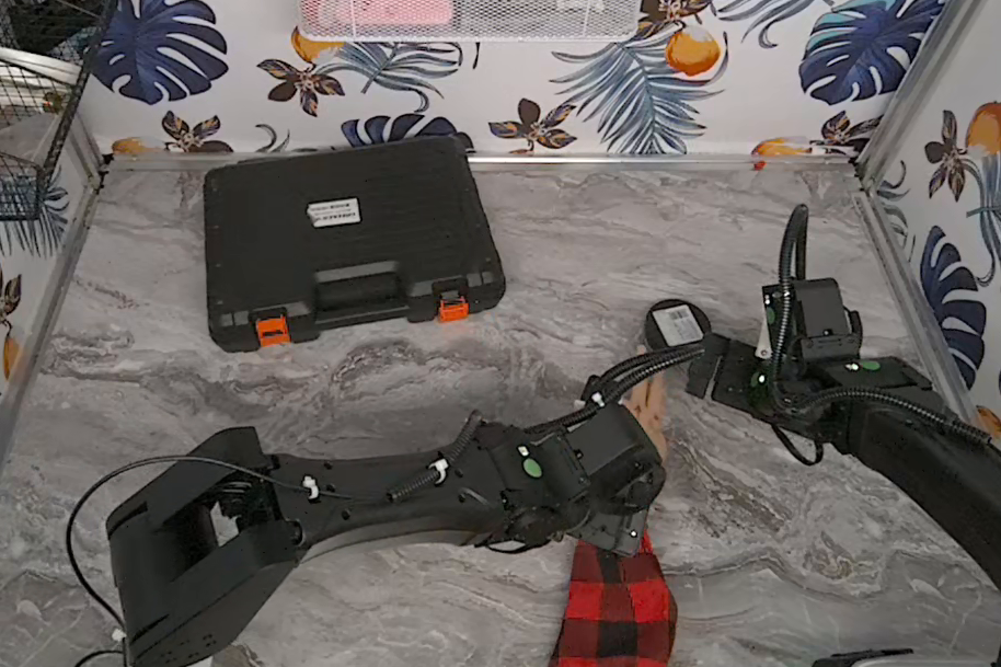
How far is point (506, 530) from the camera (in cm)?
59.7
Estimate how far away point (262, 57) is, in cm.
114.4
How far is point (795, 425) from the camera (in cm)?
81.0
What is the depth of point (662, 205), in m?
1.20
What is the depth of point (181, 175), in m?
1.23
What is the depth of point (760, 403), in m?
0.78
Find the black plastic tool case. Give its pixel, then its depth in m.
(298, 246), 1.082 m
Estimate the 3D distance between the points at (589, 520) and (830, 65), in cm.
77.8
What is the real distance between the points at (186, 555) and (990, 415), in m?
0.98
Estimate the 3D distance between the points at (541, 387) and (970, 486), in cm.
53.0
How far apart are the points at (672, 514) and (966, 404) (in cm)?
44.6
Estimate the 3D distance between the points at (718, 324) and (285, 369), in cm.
55.5
